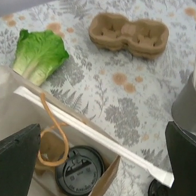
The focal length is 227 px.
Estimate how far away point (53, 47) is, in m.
0.58
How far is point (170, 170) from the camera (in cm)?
51.7
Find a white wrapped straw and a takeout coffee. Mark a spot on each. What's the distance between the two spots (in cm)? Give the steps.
White wrapped straw: at (94, 134), depth ≈ 27.8 cm
Takeout coffee: at (79, 172), depth ≈ 38.9 cm
Difference in the image plane ≈ 8.7 cm
Depth difference = 38.9 − 27.8 = 11.1 cm
Distance = √(difference in the image plane² + depth difference²) = √(8.7² + 11.1²) = 14.1 cm
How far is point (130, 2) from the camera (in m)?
0.77
